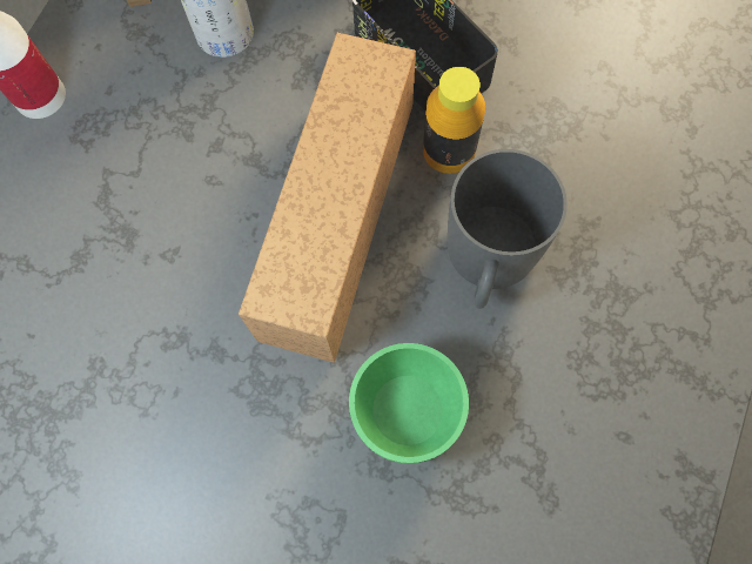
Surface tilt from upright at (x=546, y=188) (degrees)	1 degree
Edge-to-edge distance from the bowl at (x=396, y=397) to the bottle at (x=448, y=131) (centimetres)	16.3 cm
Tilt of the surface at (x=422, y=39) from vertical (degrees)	90 degrees
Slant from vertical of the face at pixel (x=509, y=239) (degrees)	90 degrees
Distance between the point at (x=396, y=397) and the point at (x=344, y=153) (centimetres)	19.0 cm
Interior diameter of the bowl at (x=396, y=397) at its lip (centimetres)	7.8 cm
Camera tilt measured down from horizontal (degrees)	72 degrees
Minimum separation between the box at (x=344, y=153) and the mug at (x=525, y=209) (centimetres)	5.6 cm
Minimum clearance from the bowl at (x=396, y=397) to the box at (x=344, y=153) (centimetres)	2.6 cm
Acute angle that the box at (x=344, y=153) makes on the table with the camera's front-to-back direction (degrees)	19 degrees
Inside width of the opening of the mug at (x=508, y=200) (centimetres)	7.8 cm
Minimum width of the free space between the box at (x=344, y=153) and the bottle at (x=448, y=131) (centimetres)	1.9 cm
